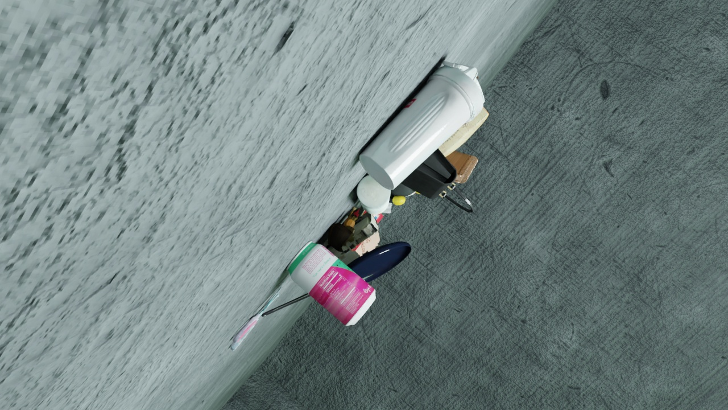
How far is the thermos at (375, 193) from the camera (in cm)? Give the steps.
Opposite edges: (371, 176), (371, 214)
Physical size across the view ≈ 8.1 cm
Apparent size = 214 - 176 = 38 px
Focal length ≈ 520 px
Distance = focal length · physical size / apparent size = 520 · 8.1 / 38 = 110.8 cm
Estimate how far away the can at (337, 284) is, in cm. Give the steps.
Opposite edges: (296, 254), (366, 312)
Physical size across the view ≈ 17.3 cm
Apparent size = √((366 - 296)² + (312 - 254)²) = 91 px
Distance = focal length · physical size / apparent size = 520 · 17.3 / 91 = 98.9 cm
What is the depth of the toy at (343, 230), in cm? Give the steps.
Opposite edges: (351, 209), (339, 251)
Physical size across the view ≈ 9.7 cm
Apparent size = √((351 - 339)² + (251 - 209)²) = 44 px
Distance = focal length · physical size / apparent size = 520 · 9.7 / 44 = 114.6 cm
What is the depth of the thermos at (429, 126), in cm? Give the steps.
Opposite edges: (476, 68), (374, 180)
Physical size across the view ≈ 22.8 cm
Apparent size = √((476 - 374)² + (180 - 68)²) = 151 px
Distance = focal length · physical size / apparent size = 520 · 22.8 / 151 = 78.5 cm
